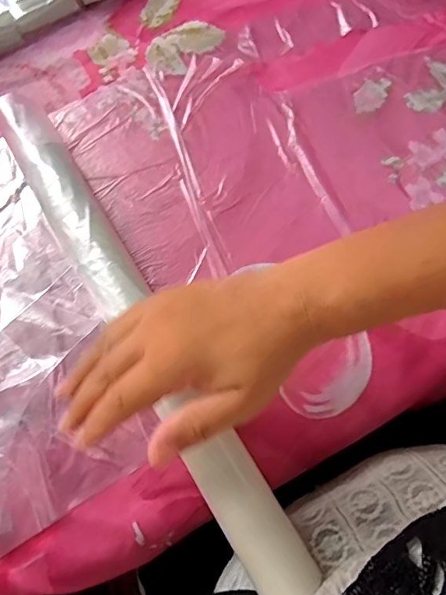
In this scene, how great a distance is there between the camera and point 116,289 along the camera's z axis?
0.316m

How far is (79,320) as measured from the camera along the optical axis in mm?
343

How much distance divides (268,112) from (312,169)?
6.8cm

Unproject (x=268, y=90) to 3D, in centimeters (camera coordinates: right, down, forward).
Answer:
(4.1, -18.9, 40.1)

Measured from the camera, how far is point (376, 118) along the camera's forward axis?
39.7 cm

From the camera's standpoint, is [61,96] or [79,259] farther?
[61,96]

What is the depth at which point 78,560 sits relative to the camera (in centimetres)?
31.0

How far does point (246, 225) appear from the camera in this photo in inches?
14.54

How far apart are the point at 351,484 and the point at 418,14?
42.7 centimetres

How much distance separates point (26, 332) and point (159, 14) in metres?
0.327

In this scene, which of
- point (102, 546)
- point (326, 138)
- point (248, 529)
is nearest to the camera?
point (248, 529)

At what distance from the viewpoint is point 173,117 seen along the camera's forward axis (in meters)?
0.390

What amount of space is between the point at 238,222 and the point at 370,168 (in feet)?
0.400

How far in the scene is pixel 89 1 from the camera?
0.421 meters

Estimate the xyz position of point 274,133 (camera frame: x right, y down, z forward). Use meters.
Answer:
(0.045, -0.145, 0.390)

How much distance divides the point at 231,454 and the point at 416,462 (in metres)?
0.144

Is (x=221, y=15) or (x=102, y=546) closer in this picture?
(x=102, y=546)

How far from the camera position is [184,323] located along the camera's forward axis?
0.221 metres

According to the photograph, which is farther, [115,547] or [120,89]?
[120,89]

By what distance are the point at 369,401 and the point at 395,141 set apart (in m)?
0.222

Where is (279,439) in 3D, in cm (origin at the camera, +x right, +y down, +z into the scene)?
(4.0, 10.3, 33.6)

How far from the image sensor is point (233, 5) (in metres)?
0.424

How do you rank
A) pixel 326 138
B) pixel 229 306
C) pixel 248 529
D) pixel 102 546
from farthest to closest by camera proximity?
1. pixel 326 138
2. pixel 102 546
3. pixel 248 529
4. pixel 229 306
